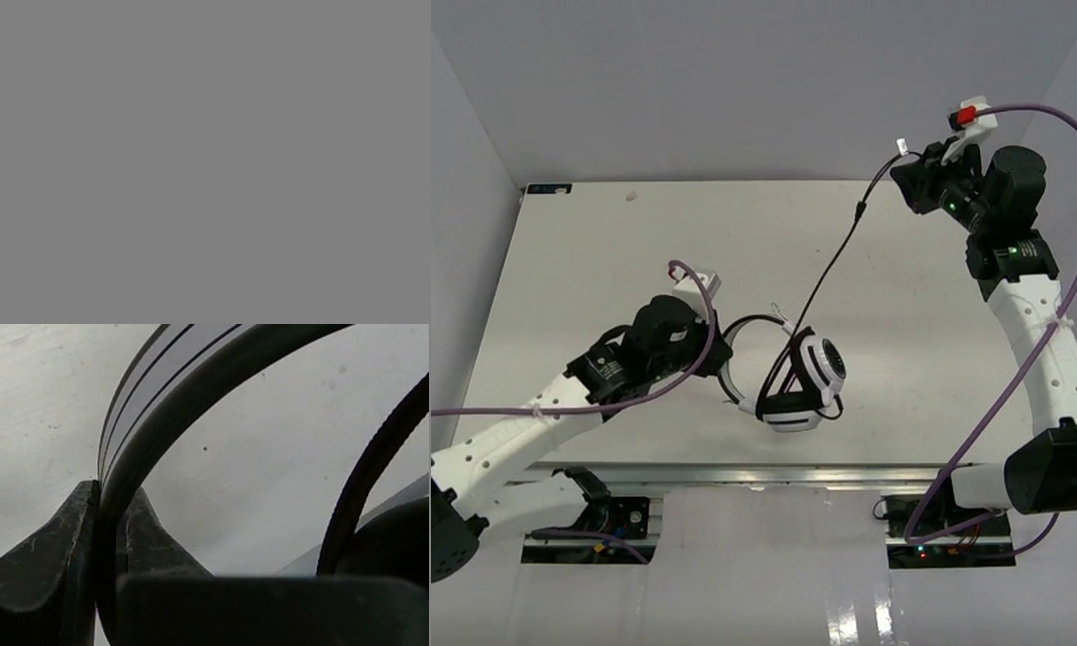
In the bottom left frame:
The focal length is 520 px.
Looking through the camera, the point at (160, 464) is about 13.1 in away.
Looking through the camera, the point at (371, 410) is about 16.3 in away.
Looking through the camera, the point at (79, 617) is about 3.4 in away.
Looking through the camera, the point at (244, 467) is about 14.3 in away.
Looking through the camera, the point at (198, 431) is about 13.5 in away.
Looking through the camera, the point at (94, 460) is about 12.2 in away.
